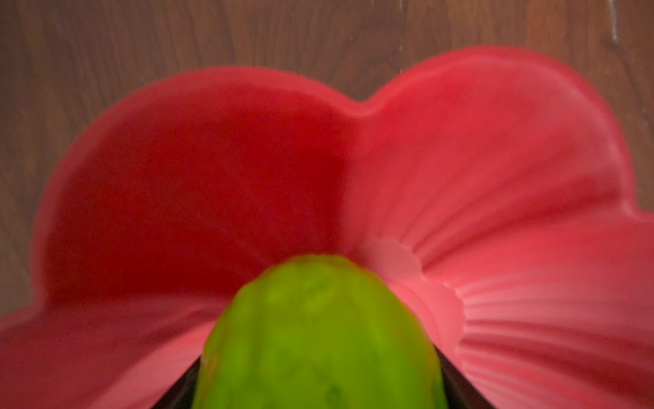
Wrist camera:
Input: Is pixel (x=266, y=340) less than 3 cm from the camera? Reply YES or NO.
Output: NO
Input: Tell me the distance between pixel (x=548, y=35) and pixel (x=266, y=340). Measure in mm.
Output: It comes to 153 mm.
